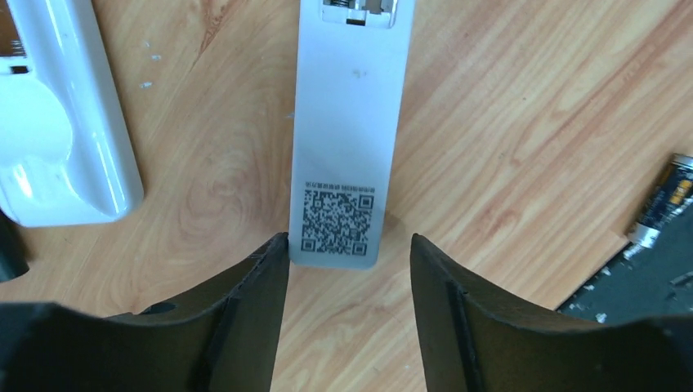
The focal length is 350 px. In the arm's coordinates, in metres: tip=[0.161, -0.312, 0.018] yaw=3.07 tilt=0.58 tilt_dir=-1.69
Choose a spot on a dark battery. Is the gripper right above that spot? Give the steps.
Dark battery: pixel (670, 199)
Going straight down, the gripper lands at: (349, 240)
Error right in the image ≈ 0.139 m
Error up in the image ≈ 0.018 m
Image right, in the arm's axes = (cos(yaw), sin(yaw)) = (cos(3.07), sin(3.07)) = (-0.997, 0.072)
Image up, in the arm's axes = (-sin(yaw), cos(yaw)) = (-0.072, -0.997)
Move = error right * image right + error up * image up = 0.139 * (-0.997, 0.072) + 0.018 * (-0.072, -0.997) = (-0.140, -0.008) m
Target = tip + move = (0.161, -0.312) + (-0.140, -0.008) = (0.021, -0.320) m
Distance to move = sqrt((-0.140)^2 + (-0.008)^2) = 0.140 m
Lined up (within 0.02 m)? 0.140 >= 0.02, so no
